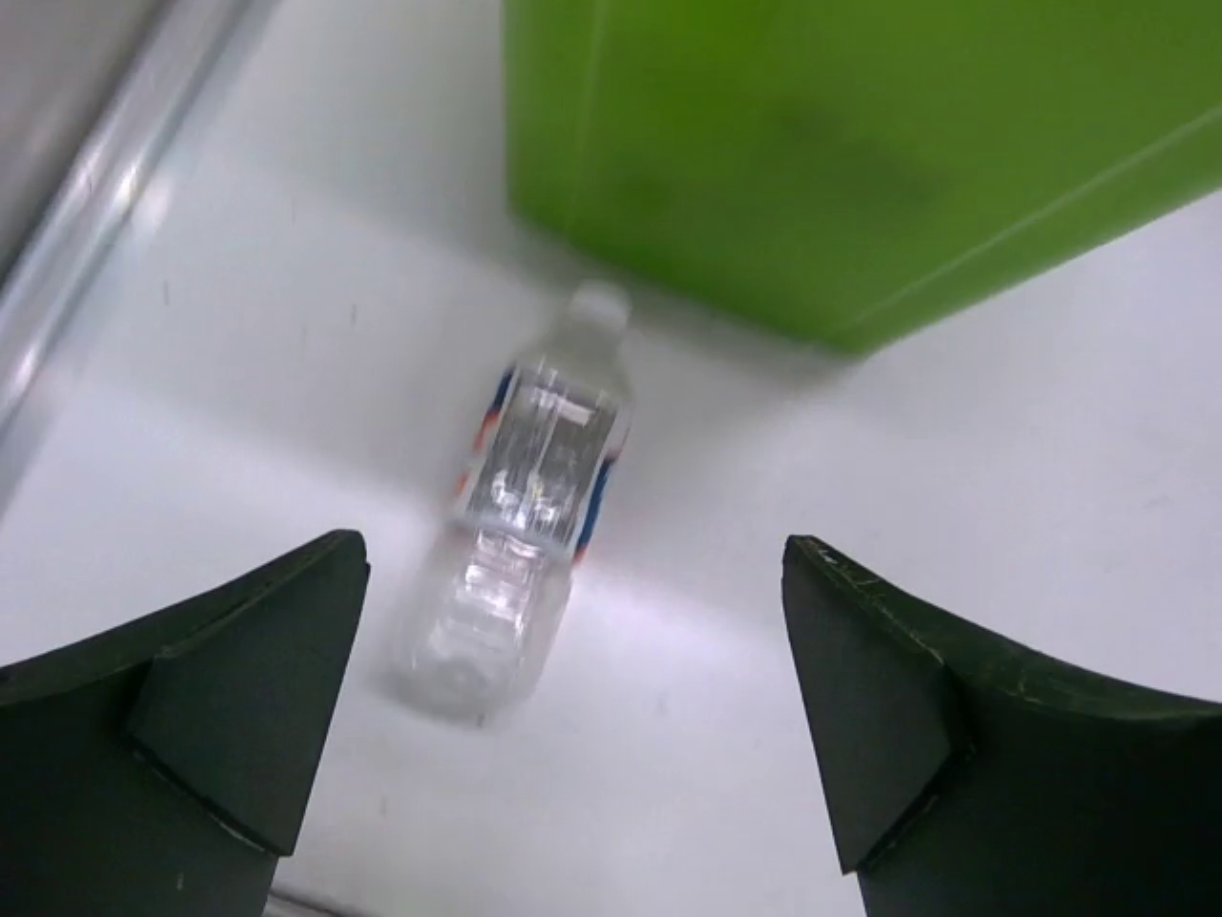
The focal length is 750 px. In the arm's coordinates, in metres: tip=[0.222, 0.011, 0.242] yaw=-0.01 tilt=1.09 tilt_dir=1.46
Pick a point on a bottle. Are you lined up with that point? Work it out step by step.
Bottle: pixel (493, 583)
Where the gripper would land, going straight down: (505, 584)
Gap right in the picture ~ -0.005 m
Gap up in the picture ~ 0.001 m
Picture right, in the arm's axes = (cos(yaw), sin(yaw)) = (cos(-0.01), sin(-0.01)) = (1.000, -0.010)
Picture up, in the arm's axes = (-sin(yaw), cos(yaw)) = (0.010, 1.000)
Move = gap right * picture right + gap up * picture up = -0.005 * (1.000, -0.010) + 0.001 * (0.010, 1.000) = (-0.005, 0.001) m
Goal = tip + move = (0.222, 0.011) + (-0.005, 0.001) = (0.217, 0.012) m
Length of the move = sqrt((-0.005)**2 + 0.001**2) = 0.005 m
Lined up (within 0.02 m)? 0.005 < 0.02, so yes
